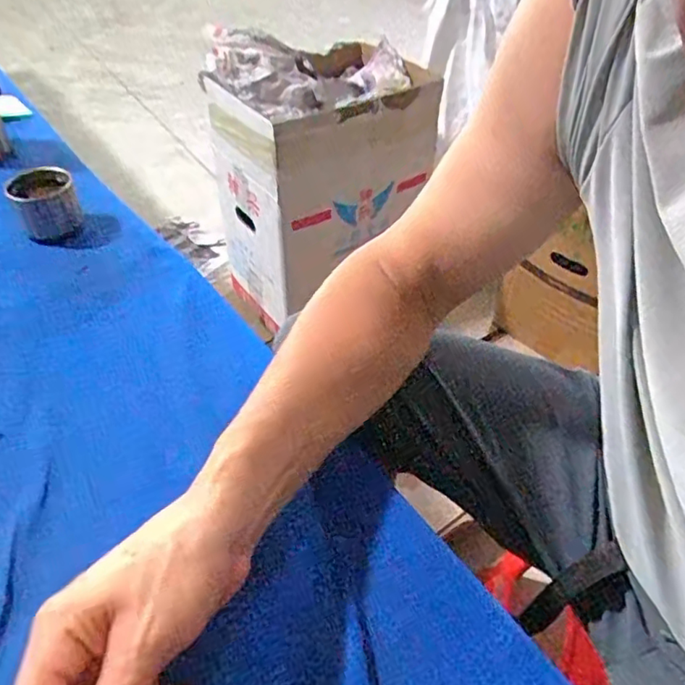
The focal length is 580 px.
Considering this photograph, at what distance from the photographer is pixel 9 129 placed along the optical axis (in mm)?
768

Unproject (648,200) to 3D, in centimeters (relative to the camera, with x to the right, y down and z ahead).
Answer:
(13.8, -6.4, 26.2)

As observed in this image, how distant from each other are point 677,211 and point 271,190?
0.89m

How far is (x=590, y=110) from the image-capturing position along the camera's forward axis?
0.900 ft

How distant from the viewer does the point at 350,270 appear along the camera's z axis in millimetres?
426

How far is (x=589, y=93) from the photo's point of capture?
0.27 metres

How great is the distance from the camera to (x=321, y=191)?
1089 mm

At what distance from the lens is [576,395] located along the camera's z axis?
0.53m

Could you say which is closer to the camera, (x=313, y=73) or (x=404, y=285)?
(x=404, y=285)

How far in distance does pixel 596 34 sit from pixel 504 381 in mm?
324

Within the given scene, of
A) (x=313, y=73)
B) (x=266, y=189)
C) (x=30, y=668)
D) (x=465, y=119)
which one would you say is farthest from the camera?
(x=465, y=119)

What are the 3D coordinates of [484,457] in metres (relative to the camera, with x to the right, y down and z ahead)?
(0.127, 0.103, 0.522)

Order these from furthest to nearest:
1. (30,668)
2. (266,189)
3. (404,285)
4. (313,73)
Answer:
(313,73) > (266,189) > (404,285) > (30,668)

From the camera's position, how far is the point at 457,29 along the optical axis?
1.35m

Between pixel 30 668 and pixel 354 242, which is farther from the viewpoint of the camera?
pixel 354 242

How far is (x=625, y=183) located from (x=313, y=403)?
20.8 centimetres

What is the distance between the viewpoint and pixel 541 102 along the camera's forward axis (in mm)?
345

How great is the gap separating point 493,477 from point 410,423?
0.09 metres

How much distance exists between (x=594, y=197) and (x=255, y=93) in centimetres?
100.3

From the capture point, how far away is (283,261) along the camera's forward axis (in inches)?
46.87

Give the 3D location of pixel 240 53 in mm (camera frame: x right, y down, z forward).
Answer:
(-203, -577, 1167)

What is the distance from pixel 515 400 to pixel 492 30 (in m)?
1.14

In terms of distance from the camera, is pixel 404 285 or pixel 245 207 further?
pixel 245 207
